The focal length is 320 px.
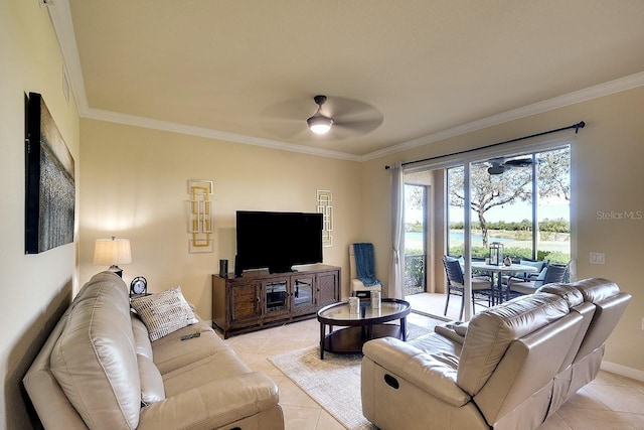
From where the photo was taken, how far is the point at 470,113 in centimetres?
382

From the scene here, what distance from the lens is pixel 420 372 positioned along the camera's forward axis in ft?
5.99

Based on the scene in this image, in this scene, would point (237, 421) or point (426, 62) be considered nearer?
point (237, 421)

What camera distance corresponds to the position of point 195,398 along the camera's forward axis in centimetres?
142

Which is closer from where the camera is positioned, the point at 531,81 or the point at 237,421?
the point at 237,421

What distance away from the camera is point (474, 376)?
1.62m

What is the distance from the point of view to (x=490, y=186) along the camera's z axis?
4.25 m

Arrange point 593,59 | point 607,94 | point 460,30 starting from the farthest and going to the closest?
point 607,94, point 593,59, point 460,30

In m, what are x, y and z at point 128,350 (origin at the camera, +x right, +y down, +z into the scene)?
(-0.86, 0.60, 1.43)

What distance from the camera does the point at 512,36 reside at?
2273mm

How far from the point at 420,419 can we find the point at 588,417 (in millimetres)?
1529

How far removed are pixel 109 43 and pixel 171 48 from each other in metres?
0.43

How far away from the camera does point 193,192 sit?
4.27 metres

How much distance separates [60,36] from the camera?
84.0 inches

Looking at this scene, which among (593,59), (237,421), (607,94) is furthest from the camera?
(607,94)

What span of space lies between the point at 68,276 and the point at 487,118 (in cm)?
467

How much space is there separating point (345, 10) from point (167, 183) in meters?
3.12

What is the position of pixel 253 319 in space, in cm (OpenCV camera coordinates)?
(-89, 135, 415)

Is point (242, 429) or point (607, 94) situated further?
point (607, 94)

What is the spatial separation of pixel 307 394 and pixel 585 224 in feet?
10.3

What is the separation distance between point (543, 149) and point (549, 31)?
5.67ft

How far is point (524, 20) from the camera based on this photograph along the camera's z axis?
2102mm

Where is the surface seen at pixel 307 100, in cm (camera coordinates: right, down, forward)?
(-15, -120, 336)
